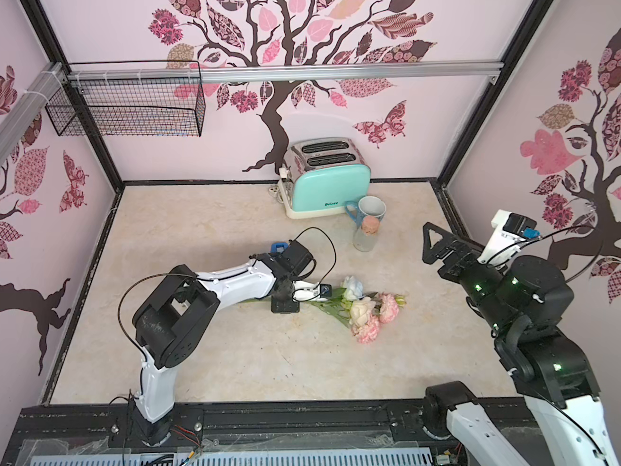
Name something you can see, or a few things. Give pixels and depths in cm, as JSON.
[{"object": "mint green toaster", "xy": [319, 176], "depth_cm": 100.6}, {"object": "black base rail", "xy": [225, 427], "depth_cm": 76.4}, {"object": "glass jar pink lid", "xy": [363, 240], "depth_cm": 103.6}, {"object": "black wire basket", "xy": [154, 107], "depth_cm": 80.6}, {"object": "blue floral mug", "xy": [369, 205], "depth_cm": 104.8}]
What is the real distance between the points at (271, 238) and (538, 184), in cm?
71.7
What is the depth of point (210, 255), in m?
1.06
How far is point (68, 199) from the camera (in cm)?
97.9
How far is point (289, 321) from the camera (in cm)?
90.8
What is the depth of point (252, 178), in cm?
126.6
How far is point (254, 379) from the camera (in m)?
0.82
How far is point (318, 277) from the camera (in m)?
0.81
